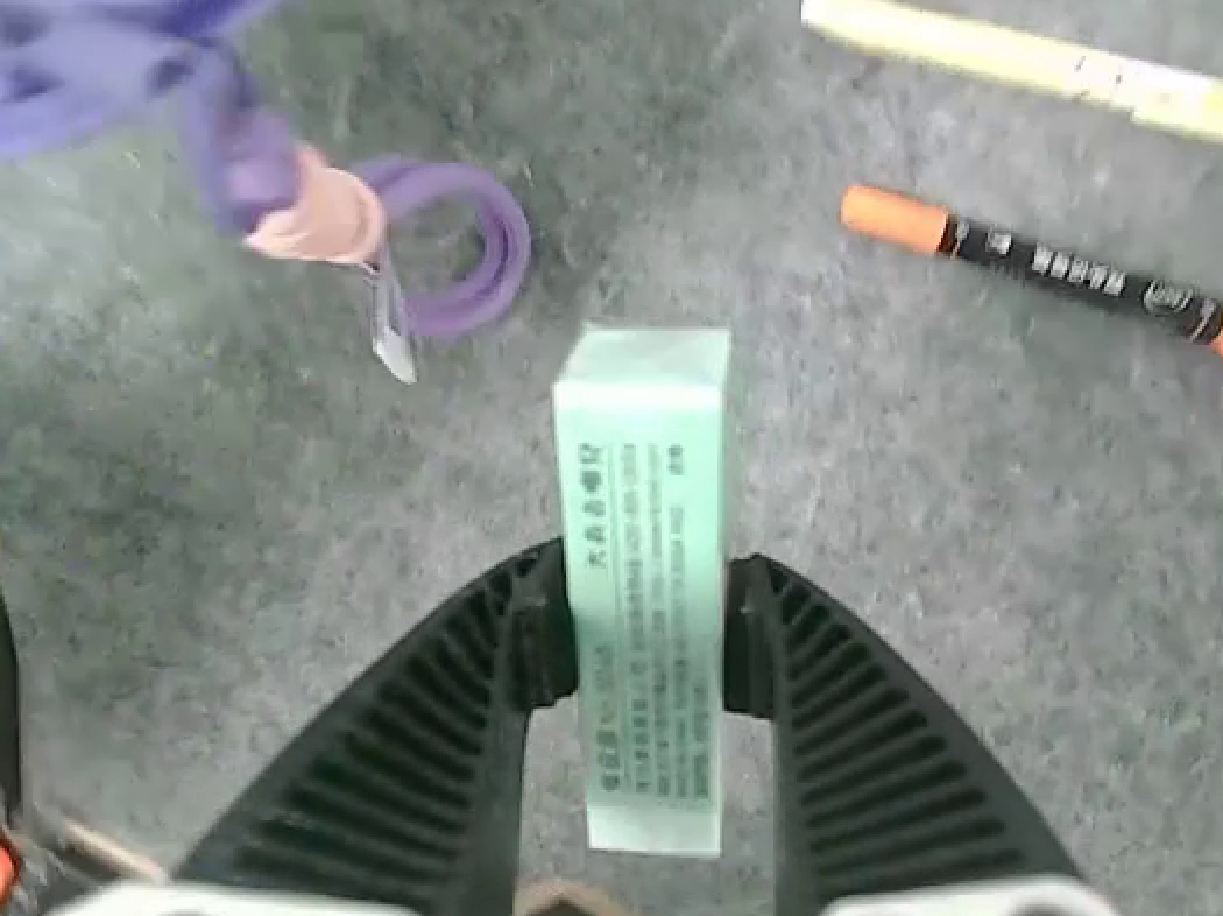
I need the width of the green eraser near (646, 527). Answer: 1.8 cm or so.
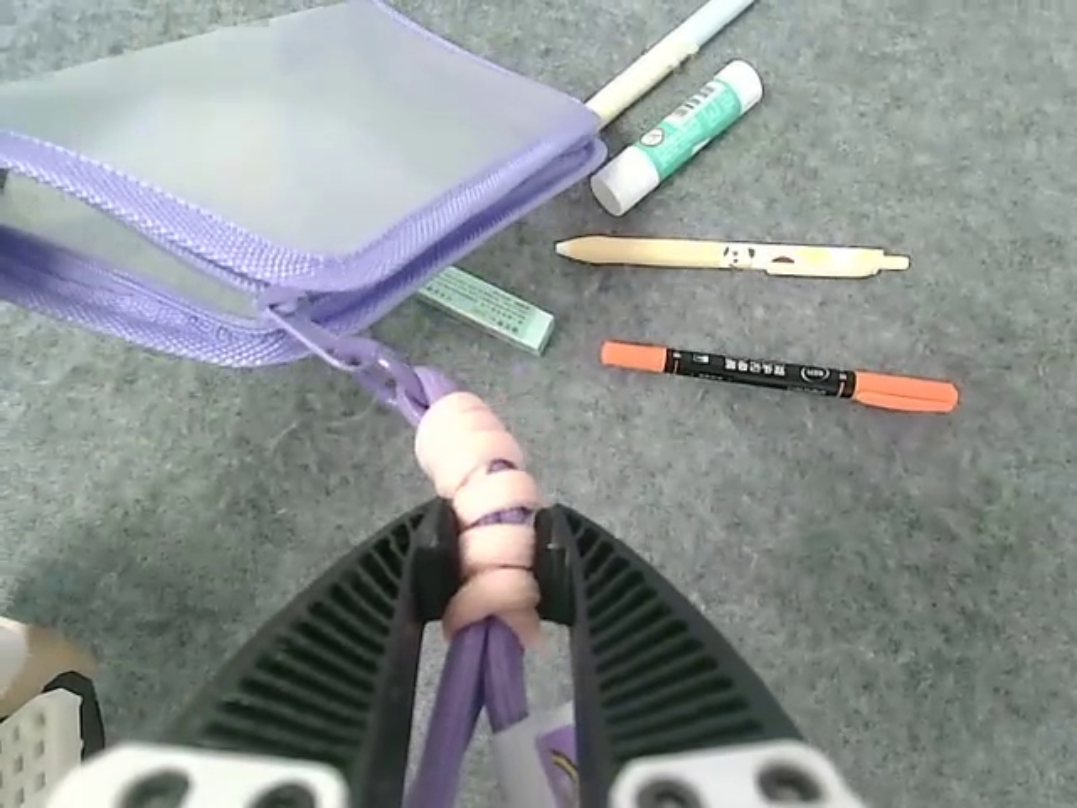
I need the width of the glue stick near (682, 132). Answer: 2.0 cm or so.
